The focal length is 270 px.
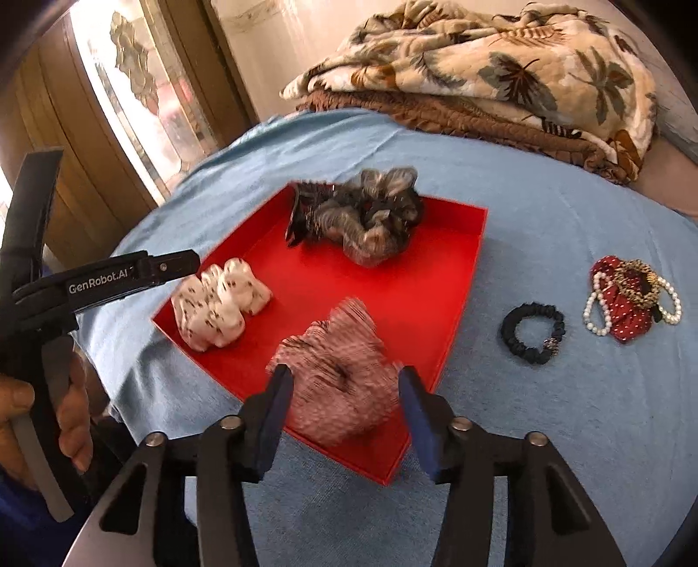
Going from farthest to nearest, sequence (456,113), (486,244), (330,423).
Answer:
(456,113)
(486,244)
(330,423)

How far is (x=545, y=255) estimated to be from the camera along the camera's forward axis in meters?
0.204

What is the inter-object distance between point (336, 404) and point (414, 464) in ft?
0.202

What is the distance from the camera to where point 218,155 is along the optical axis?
54.1cm

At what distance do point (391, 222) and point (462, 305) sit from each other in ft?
0.316

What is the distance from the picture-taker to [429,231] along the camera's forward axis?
0.246 metres

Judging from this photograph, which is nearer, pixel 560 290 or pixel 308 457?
pixel 308 457

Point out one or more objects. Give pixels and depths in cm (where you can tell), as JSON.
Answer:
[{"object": "red checked scrunchie", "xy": [343, 371], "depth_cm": 14.4}, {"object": "black scrunchie bracelet", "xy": [532, 333]}, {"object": "red tray", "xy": [436, 279], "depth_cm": 21.0}, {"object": "folded leaf-print blanket", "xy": [488, 73]}, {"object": "grey scrunchie", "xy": [374, 222], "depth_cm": 21.1}]

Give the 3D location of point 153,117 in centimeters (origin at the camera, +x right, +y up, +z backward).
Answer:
(-67.2, 65.1, -59.5)

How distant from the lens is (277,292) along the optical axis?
0.771 ft

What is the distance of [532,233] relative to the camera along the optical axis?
223mm

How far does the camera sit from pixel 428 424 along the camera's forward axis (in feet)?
0.249

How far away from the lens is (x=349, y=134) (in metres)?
0.462

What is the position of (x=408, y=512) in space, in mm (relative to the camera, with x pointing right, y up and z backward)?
(36, -119, -114)

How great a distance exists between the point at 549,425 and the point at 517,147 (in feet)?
1.512

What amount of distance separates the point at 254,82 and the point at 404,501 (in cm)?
132.7

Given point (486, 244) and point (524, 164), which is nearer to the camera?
point (486, 244)

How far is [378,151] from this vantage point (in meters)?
0.397
